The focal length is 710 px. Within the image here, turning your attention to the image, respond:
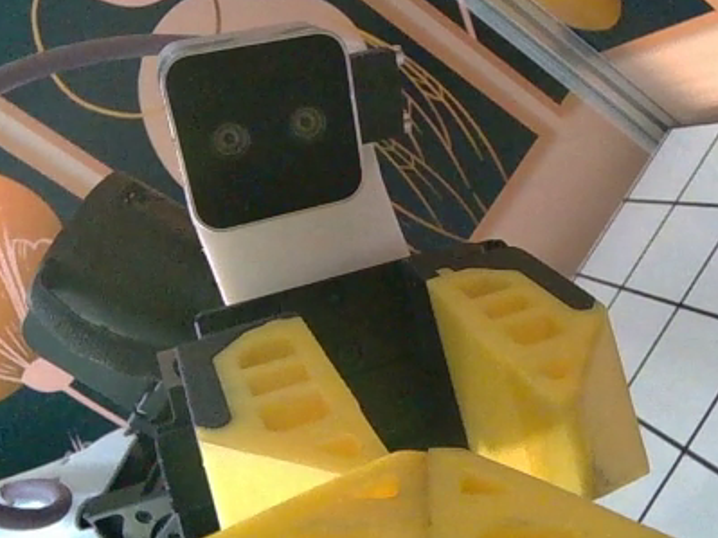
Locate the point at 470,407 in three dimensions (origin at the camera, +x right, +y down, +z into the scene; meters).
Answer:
(0.024, 0.029, 0.150)

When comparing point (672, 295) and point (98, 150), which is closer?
point (672, 295)

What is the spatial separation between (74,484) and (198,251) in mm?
139

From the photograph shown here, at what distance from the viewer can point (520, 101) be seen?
81.1 cm

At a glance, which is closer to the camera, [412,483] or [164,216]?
[412,483]

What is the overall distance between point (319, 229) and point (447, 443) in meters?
0.06

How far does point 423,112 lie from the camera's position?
2.627 feet

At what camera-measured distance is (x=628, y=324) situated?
63.3cm

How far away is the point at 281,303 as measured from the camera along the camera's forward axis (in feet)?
0.57

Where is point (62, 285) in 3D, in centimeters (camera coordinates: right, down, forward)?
(-9.4, 0.5, 23.4)

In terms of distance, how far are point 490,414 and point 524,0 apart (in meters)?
0.73

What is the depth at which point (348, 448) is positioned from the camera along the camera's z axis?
4.24 inches

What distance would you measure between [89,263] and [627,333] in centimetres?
51.5

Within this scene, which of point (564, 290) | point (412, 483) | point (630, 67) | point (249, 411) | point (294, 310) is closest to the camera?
point (412, 483)

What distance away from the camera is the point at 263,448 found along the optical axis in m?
0.11

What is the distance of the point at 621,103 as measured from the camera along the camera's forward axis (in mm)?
803

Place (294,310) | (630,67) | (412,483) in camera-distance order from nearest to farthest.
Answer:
1. (412,483)
2. (294,310)
3. (630,67)

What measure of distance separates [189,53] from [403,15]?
0.67m

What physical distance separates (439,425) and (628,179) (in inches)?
29.27

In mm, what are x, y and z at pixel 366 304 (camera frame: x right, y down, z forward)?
(2, 9, 176)

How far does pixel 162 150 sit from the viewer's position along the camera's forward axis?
2.528 feet

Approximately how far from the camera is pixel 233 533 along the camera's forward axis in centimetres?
7.1

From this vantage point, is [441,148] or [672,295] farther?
[441,148]
